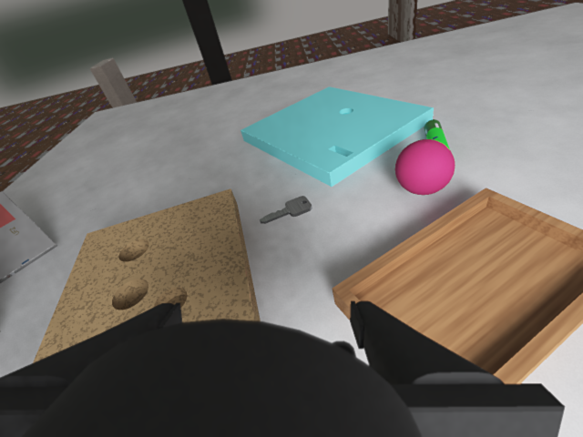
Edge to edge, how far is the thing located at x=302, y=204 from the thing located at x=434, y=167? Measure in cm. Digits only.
6.7

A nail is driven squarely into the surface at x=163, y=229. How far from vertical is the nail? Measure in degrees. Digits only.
0

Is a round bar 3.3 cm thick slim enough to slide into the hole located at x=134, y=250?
Nope

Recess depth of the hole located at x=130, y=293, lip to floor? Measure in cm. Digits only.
1.5

